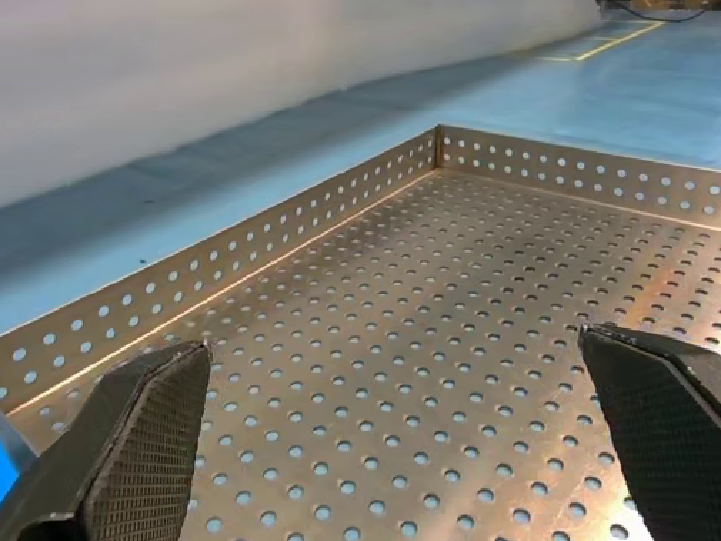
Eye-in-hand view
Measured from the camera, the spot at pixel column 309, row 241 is 404 mm away.
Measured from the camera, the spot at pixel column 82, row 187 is 505 mm away.
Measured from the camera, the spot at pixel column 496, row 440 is 245 mm away.
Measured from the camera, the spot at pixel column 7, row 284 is 370 mm away.
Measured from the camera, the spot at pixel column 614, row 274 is 350 mm away.
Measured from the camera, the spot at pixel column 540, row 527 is 209 mm away.
